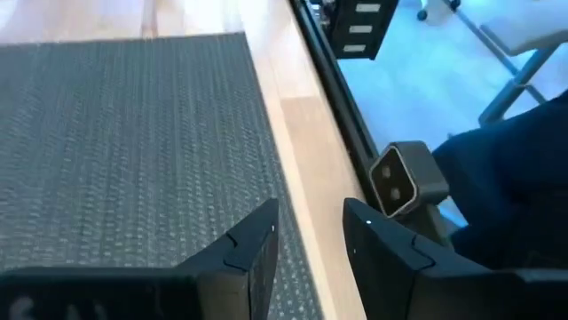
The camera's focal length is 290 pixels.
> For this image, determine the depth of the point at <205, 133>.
Roughly 0.270 m.
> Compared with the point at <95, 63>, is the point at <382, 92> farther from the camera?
yes
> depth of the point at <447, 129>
1.396 m, roughly.
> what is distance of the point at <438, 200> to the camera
0.187 m, roughly.
